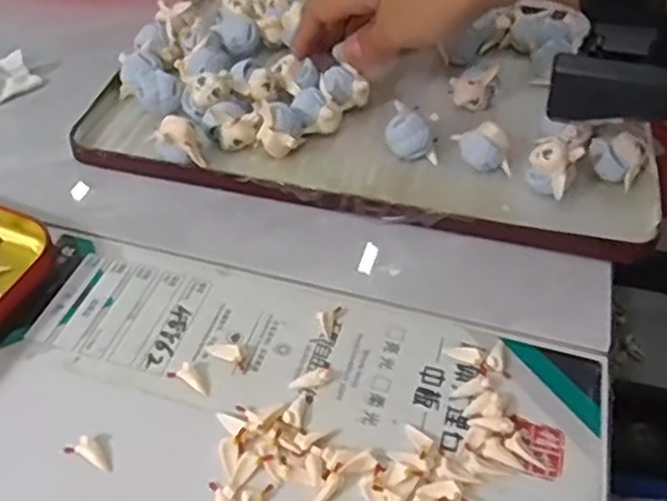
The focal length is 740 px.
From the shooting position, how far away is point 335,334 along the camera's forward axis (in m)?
0.312

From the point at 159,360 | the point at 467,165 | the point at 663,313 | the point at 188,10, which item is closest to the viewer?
the point at 159,360

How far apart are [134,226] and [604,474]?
9.13 inches

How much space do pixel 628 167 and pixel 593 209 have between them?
34 mm

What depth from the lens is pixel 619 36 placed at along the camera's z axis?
32.7cm

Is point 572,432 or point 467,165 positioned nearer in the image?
point 572,432

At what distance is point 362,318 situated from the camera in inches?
12.51

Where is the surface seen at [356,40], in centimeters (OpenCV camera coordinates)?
(1.3, -11.6, 40.7)

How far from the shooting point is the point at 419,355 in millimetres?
306

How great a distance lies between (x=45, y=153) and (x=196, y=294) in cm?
13.4

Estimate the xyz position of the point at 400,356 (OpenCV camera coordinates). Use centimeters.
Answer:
(2.8, 4.4, 30.5)

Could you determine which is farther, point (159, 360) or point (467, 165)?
point (467, 165)

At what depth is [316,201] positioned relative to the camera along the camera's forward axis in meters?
0.363

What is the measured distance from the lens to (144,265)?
33.7 cm

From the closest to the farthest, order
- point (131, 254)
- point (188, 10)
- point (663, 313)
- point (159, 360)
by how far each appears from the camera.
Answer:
point (159, 360) < point (131, 254) < point (188, 10) < point (663, 313)

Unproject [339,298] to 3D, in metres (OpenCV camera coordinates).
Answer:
(0.003, 0.021, 0.326)

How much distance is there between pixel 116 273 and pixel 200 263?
0.123 ft

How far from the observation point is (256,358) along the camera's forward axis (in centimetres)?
30.2

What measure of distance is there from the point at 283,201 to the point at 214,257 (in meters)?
0.047

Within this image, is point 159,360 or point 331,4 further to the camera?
point 331,4

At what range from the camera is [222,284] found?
1.086ft

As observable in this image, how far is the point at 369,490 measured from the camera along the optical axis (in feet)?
0.845

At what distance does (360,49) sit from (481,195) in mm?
111
